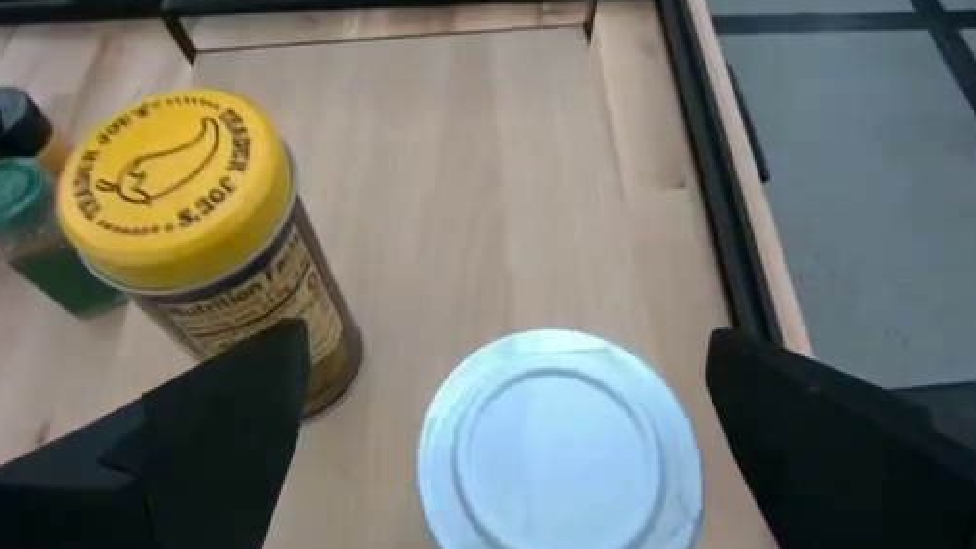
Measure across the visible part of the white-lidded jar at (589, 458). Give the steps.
Actual span ≈ 4.3 cm
Edge pixels: (416, 458), (699, 458)
Span in pixels = 699 − 416 = 283 px
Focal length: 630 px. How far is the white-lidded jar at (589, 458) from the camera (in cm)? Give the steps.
Depth = focal length × actual span / span in pixels = 630 × 4.3 / 283 = 9.6 cm
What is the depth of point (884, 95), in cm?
142.9
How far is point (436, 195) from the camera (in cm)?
25.7
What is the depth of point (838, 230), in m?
1.244
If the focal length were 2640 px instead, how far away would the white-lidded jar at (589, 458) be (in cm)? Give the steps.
Depth = focal length × actual span / span in pixels = 2640 × 4.3 / 283 = 40.1 cm
